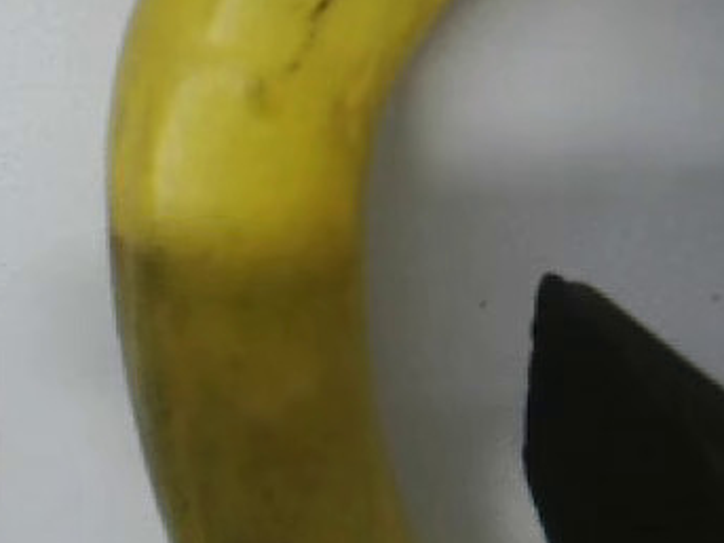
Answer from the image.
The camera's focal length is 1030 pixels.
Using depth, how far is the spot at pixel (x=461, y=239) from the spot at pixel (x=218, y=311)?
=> approximately 2.1 in
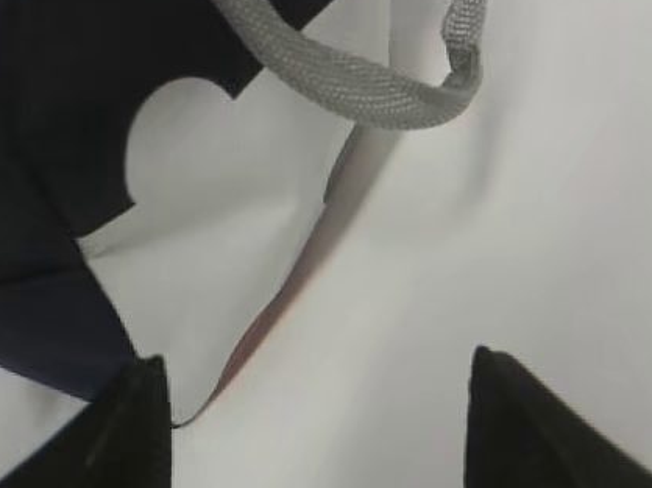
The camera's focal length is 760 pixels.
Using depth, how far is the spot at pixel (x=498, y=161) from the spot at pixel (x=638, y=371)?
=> approximately 4.3 in
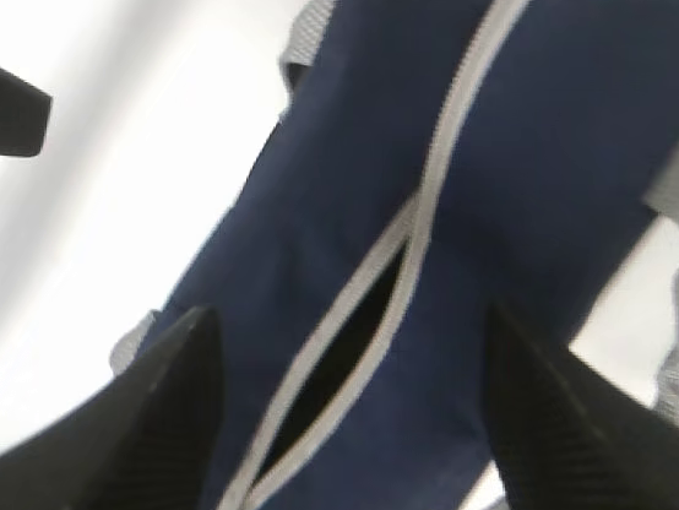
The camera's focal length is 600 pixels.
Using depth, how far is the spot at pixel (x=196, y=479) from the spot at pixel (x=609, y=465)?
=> approximately 2.7 in
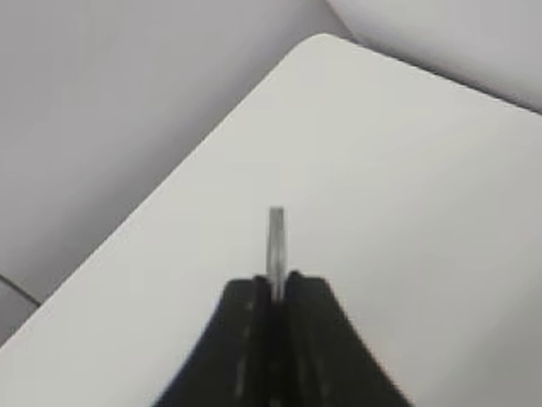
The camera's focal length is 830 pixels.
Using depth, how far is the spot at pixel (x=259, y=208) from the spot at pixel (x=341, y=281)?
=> approximately 5.2 in
